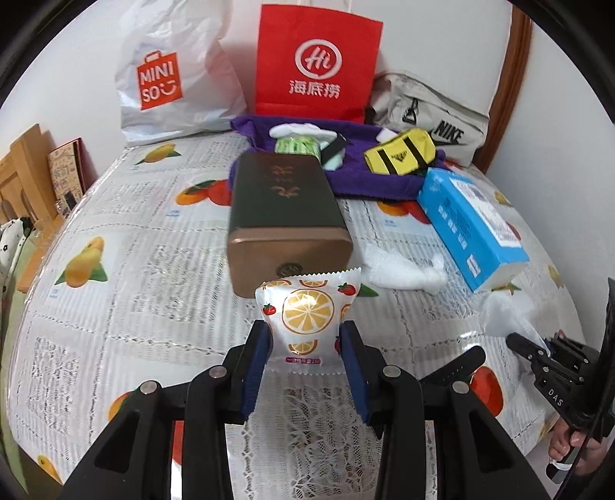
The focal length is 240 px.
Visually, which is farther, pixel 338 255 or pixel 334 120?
pixel 334 120

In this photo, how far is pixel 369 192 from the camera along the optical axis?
263 millimetres

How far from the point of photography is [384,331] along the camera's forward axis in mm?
172

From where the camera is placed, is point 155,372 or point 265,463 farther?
point 155,372

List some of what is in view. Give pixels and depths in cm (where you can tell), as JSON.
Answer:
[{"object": "green-white pack", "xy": [300, 142], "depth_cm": 26.8}, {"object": "fruit-print tablecloth", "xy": [115, 300], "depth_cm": 15.2}, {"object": "crumpled white tissue", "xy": [400, 269], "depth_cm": 19.6}, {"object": "yellow pouch", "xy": [400, 154], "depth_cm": 30.2}, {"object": "red paper bag", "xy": [315, 62]}, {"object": "dark green tin", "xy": [285, 215], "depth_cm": 14.6}]

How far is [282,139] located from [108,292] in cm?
26.8

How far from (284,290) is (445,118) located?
0.545m

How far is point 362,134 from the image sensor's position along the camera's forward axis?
39.8 centimetres

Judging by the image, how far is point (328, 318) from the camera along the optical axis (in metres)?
0.117

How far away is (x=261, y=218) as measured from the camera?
14.3cm

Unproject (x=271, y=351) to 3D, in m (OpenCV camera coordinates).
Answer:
(-0.017, 0.043, 0.115)

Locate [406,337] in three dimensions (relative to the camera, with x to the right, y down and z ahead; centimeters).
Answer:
(8.2, 5.6, 17.0)

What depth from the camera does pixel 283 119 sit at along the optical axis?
35.3cm

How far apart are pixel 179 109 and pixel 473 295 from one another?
0.497 metres

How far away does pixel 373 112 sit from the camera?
0.427 metres

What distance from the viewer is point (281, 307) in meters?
0.118

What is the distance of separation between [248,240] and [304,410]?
0.359 feet

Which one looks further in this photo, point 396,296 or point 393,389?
point 396,296
